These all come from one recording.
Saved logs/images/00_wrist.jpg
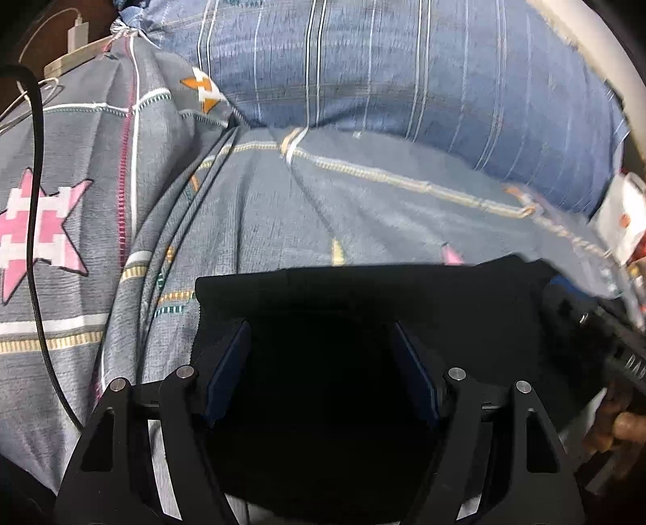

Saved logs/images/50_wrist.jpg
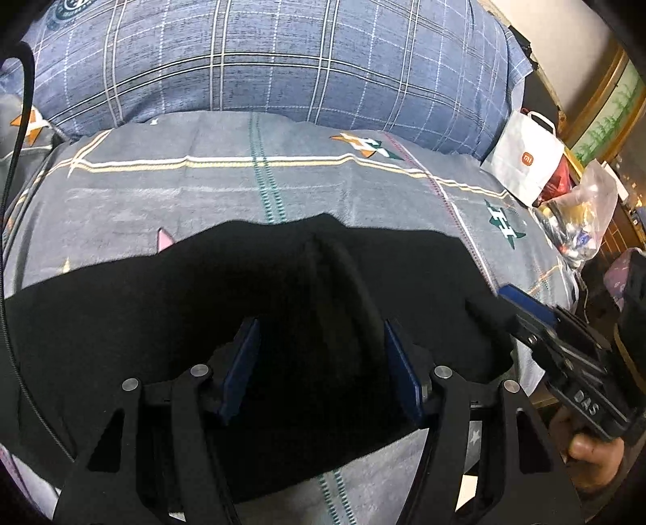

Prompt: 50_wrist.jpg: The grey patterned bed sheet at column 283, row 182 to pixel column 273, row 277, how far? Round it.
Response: ~12cm.

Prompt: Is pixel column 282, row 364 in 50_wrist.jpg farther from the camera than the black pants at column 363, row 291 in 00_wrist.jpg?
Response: No.

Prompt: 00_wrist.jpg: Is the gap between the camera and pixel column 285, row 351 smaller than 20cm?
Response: Yes.

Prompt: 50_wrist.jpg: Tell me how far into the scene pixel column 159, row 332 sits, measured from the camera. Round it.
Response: ~10cm.

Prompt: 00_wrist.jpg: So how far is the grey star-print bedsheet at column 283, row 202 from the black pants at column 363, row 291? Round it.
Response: ~11cm.

